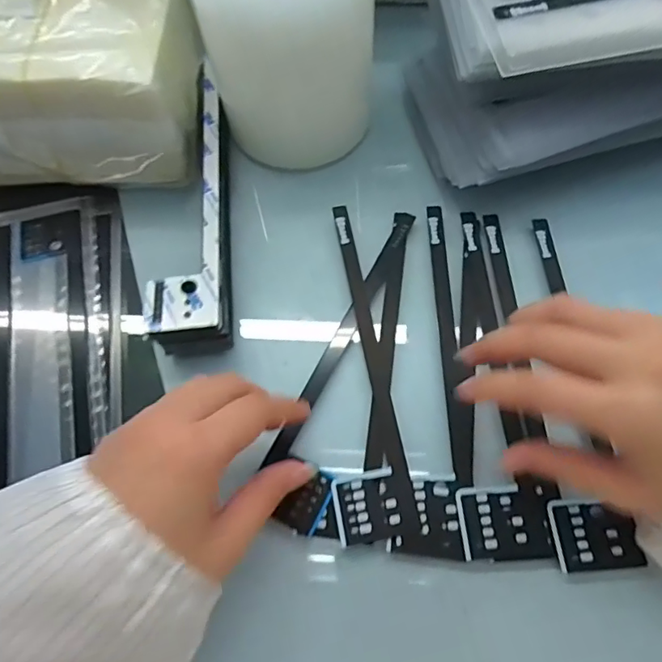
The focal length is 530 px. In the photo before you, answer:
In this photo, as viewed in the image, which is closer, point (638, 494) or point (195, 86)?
point (638, 494)

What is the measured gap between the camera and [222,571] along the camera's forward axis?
0.745 feet

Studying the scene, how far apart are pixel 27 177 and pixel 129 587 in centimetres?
31.1

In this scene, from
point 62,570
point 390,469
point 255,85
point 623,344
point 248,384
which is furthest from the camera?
point 255,85

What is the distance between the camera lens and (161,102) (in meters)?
0.34

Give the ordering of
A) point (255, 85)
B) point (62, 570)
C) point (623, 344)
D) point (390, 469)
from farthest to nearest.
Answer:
1. point (255, 85)
2. point (390, 469)
3. point (623, 344)
4. point (62, 570)

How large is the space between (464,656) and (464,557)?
0.165ft

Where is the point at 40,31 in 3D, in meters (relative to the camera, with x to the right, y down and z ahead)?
(-0.184, -0.189, 0.334)

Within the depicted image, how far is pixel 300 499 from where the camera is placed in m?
0.30

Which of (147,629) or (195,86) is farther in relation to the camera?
(195,86)

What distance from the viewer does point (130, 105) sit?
33.6cm

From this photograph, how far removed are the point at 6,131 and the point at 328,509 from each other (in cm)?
31.8

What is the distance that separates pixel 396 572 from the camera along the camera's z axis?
28.8 cm

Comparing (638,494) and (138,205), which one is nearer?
(638,494)

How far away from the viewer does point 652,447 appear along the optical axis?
0.720 feet

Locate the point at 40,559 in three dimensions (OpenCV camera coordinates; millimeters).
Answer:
(-108, 85, 197)

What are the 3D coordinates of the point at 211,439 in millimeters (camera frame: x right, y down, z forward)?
(-50, 45, 220)

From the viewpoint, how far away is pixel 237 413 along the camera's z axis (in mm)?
238

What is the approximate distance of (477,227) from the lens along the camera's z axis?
36.8 cm

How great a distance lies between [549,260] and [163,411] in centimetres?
26.5

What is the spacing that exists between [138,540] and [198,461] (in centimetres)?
3.7

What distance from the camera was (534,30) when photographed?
295mm

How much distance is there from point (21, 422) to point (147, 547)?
0.570 ft
